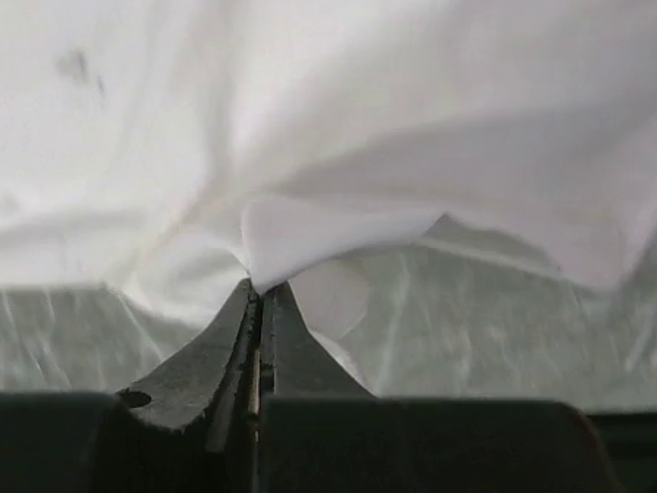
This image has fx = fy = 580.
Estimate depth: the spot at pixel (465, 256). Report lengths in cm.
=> 24.3 centimetres or so.
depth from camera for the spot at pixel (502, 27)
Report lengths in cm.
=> Close to 19.6 centimetres.
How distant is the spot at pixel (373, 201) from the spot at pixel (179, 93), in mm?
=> About 90 millimetres apart.
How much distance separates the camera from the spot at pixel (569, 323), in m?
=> Estimated at 0.251 metres.
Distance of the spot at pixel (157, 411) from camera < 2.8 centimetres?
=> No
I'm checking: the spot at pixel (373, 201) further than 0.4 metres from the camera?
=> No
